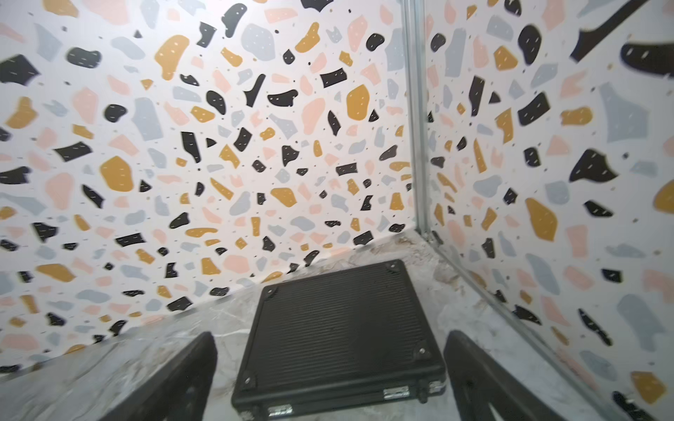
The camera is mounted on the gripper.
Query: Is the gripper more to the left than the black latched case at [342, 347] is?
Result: Yes.
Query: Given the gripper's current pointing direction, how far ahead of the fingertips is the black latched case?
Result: Approximately 16.4 centimeters.
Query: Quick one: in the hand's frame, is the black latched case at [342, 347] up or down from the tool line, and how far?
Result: 23.5 centimeters down.
